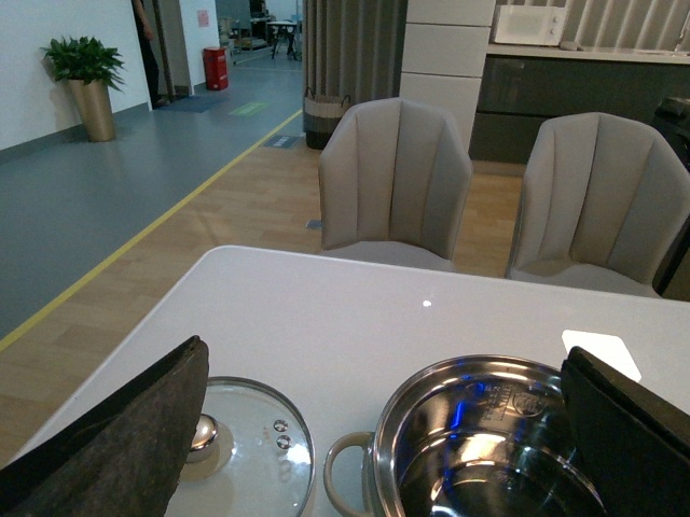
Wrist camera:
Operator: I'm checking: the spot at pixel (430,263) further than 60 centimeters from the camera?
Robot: Yes.
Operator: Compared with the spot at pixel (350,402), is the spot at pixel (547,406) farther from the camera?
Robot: No.
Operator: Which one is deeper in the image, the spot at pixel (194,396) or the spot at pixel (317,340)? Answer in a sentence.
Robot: Of the pair the spot at pixel (317,340) and the spot at pixel (194,396), the one farther out is the spot at pixel (317,340).
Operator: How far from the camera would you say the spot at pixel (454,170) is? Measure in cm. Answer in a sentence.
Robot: The spot at pixel (454,170) is at a depth of 129.6 centimeters.
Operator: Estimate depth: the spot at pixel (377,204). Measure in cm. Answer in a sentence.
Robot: From the viewpoint of this photo, the spot at pixel (377,204) is 147.0 centimeters away.
